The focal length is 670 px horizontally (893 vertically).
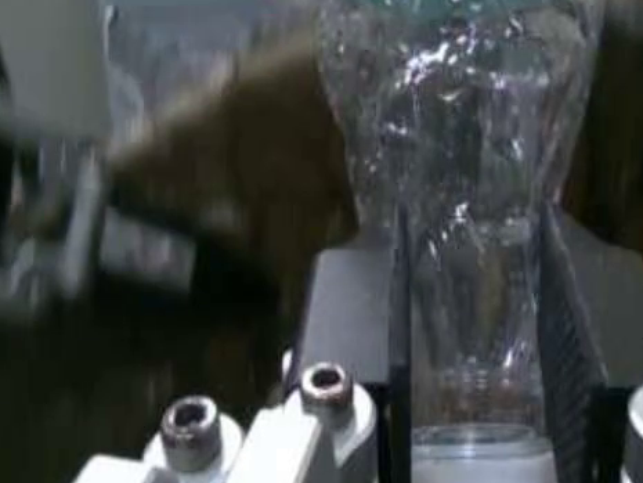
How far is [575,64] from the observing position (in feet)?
0.391

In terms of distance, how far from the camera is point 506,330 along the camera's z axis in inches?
4.60

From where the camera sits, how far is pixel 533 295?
0.116 meters

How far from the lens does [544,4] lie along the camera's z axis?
4.62 inches

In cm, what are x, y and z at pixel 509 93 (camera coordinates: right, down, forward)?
(3.3, -1.9, 11.5)

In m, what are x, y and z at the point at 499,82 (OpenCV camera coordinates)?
(0.031, -0.021, 0.115)

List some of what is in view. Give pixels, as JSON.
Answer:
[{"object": "clear bottle", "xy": [457, 87]}]

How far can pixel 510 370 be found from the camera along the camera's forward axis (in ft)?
0.384

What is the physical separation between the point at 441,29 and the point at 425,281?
0.109 feet

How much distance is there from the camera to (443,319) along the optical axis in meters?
0.117

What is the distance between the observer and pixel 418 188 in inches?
4.69

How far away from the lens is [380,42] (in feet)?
0.402

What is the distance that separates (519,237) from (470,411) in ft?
0.081
